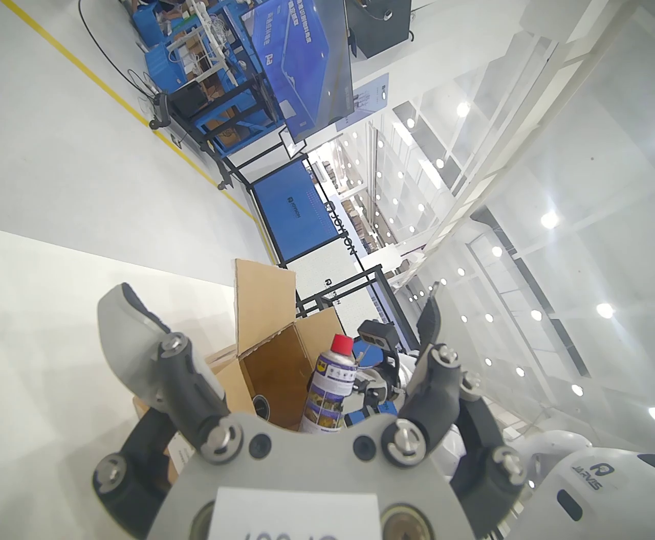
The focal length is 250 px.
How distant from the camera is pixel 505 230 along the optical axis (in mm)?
4682

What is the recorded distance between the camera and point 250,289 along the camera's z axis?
335 millimetres

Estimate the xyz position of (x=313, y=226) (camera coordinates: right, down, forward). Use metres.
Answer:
(0.010, -0.688, 3.549)

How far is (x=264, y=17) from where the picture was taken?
5.367 feet

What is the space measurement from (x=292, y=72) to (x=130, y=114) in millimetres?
1365

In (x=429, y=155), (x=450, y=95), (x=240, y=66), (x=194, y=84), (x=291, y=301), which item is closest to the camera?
(x=291, y=301)

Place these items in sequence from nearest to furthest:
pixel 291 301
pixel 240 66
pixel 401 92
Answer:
pixel 291 301
pixel 240 66
pixel 401 92

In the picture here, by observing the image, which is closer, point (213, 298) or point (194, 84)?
point (213, 298)

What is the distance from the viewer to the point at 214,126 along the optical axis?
2.679 metres

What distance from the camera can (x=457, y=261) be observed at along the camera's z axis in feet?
20.074

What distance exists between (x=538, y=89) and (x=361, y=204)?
3709 millimetres

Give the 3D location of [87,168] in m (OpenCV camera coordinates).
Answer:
(-1.130, -0.529, 1.156)

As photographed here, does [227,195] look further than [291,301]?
Yes

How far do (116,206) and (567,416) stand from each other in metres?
7.453

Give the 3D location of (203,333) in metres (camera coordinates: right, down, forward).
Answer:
(-0.231, 0.125, 0.513)

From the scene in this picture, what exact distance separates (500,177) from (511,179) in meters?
0.286

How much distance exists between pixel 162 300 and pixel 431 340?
1.546 feet

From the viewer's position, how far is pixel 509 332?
18.470 ft

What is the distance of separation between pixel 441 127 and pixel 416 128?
50.9 centimetres

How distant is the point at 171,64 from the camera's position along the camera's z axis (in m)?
2.308

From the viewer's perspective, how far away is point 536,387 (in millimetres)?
5242

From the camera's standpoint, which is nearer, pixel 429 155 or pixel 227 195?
pixel 227 195

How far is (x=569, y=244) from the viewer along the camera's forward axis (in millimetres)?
3781
